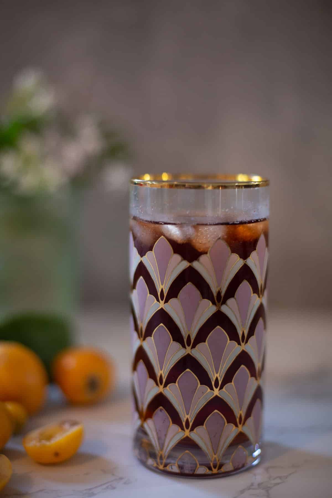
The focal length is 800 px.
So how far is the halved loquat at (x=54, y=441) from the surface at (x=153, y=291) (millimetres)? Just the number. 93
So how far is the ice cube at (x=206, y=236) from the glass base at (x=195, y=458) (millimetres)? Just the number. 108
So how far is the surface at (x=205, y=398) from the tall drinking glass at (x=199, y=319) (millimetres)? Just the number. 39
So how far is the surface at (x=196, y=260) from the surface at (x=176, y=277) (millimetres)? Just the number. 13
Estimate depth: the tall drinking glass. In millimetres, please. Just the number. 374
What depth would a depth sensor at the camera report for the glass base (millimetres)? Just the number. 386
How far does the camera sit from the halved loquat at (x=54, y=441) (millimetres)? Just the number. 400
